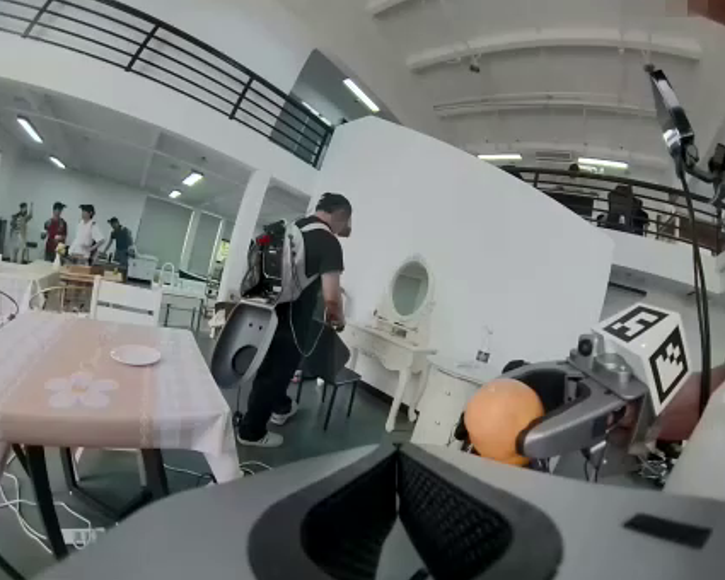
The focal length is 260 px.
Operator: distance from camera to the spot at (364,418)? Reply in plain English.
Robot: Roughly 7 feet from the viewpoint.
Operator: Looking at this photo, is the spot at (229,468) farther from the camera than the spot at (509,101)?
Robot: No
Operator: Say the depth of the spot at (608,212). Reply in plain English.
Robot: Maybe 10 feet.
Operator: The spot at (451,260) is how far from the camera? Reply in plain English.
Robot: I'd say 8 feet.
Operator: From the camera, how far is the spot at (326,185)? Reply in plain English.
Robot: Approximately 13 feet.
